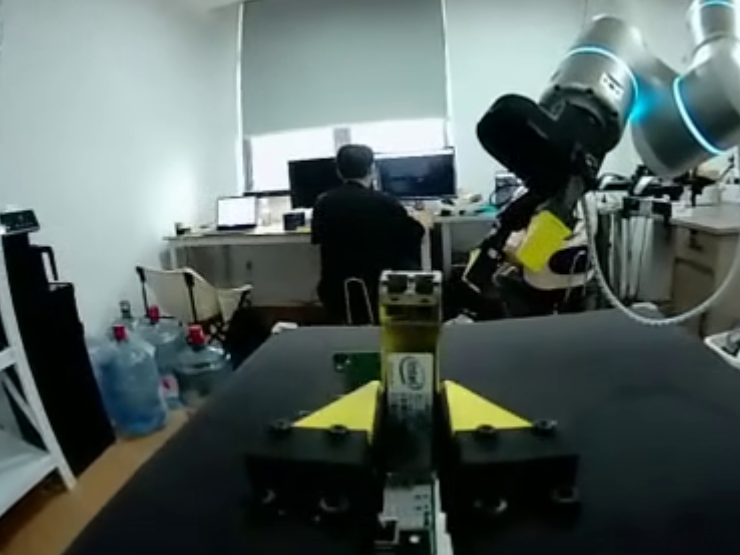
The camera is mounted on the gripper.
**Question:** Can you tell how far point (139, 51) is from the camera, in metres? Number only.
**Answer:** 2.100

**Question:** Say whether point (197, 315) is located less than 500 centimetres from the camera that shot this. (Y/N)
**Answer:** Y.

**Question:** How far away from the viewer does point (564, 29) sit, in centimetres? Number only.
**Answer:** 251.0

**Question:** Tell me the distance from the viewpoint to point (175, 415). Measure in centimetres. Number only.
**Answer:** 173.1

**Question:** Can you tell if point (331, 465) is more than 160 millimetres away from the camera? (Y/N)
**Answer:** N.

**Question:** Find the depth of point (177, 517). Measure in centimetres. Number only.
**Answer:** 29.2

